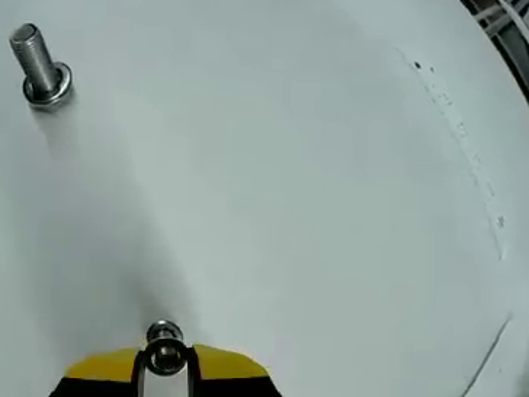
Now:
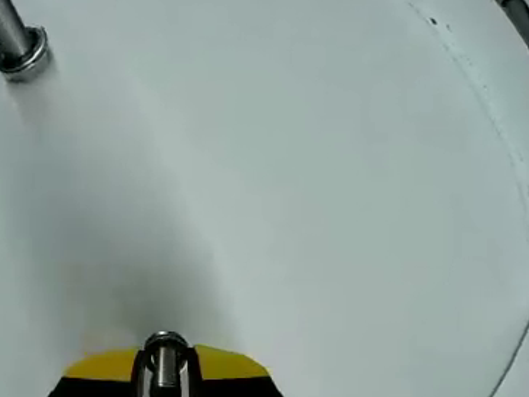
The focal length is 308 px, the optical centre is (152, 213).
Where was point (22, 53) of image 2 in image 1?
[49, 88]
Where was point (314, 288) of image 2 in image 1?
[283, 304]
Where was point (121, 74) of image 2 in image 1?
[134, 115]
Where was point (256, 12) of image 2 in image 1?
[253, 62]
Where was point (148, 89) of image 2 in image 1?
[157, 130]
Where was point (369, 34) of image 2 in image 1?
[354, 82]
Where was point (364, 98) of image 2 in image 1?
[340, 144]
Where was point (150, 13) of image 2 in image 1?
[161, 58]
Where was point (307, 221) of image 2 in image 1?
[280, 249]
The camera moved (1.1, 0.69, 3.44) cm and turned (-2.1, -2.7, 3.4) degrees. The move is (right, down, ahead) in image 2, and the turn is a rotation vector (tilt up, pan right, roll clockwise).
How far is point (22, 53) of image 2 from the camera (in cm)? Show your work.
In image 1: (49, 88)
Lens distortion: too large to triangulate
Estimated depth ≈ 15.1 cm
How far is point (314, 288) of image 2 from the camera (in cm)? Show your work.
In image 1: (283, 304)
Lens distortion: too large to triangulate
Estimated depth ≈ 13.7 cm
